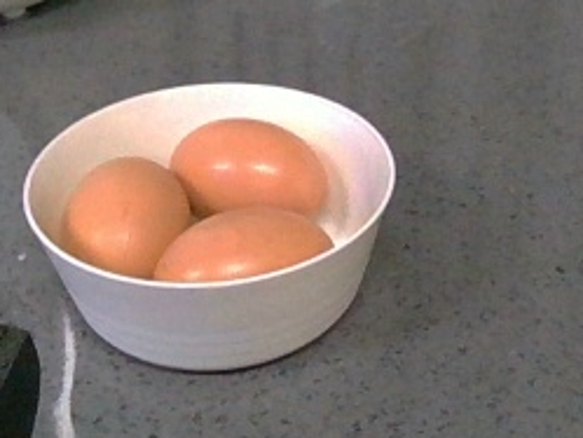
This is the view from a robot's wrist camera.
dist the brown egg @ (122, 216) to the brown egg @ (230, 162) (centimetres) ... 5
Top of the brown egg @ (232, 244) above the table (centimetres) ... 4
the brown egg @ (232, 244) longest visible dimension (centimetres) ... 5
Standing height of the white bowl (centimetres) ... 5
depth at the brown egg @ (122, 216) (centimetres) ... 29
